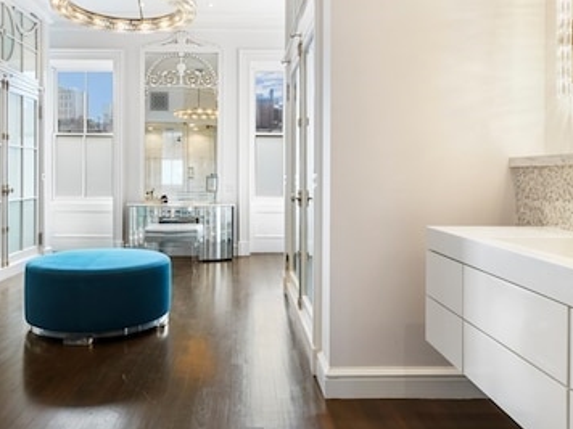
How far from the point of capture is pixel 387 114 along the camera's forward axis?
2.44 metres

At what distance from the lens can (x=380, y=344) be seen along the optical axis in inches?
99.3

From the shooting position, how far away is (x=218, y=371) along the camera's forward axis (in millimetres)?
2792

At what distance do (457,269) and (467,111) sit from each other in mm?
944

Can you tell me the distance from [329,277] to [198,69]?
506 cm

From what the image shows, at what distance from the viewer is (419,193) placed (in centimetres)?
249

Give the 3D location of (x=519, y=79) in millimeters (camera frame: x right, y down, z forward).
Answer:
(1197, -711, 2503)

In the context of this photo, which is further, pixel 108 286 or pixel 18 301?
pixel 18 301

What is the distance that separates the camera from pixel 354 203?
2.45 meters

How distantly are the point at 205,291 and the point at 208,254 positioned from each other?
5.47 ft

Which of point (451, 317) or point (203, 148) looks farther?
point (203, 148)

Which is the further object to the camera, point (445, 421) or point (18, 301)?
point (18, 301)

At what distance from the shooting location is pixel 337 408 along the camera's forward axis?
7.85 feet

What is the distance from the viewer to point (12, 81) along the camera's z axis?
197 inches

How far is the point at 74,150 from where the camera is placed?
664 centimetres

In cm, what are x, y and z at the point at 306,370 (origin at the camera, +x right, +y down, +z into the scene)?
(11, 90, 285)

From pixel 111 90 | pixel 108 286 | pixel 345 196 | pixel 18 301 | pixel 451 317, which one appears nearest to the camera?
pixel 451 317

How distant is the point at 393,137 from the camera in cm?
245

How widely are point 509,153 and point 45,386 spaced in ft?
9.02

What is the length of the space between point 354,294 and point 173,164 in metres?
4.93

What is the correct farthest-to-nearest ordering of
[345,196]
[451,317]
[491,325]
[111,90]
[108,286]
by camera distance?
[111,90] > [108,286] > [345,196] > [451,317] > [491,325]

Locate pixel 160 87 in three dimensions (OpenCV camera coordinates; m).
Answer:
(-1.86, -1.87, 6.63)

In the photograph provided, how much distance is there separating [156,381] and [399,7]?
2388 mm
